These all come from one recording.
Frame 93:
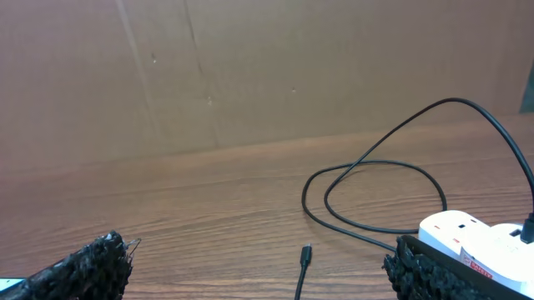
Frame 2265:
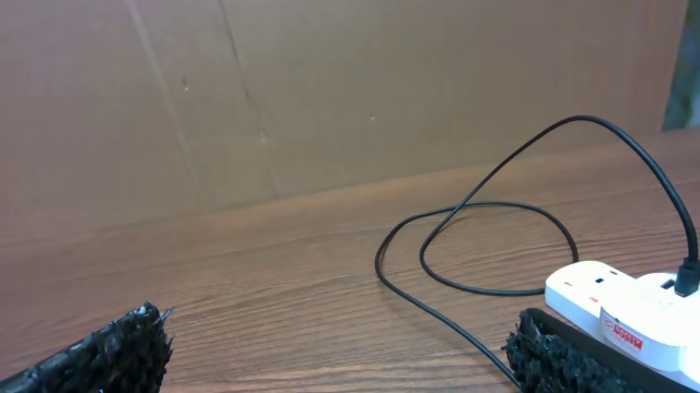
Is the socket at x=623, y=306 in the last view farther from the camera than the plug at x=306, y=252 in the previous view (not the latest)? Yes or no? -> No
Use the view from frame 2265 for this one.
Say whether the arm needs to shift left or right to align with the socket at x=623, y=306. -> right
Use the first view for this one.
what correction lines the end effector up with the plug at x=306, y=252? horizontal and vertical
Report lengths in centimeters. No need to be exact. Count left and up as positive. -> (-5, -17)
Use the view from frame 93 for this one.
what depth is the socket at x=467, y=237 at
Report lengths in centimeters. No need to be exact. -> 25
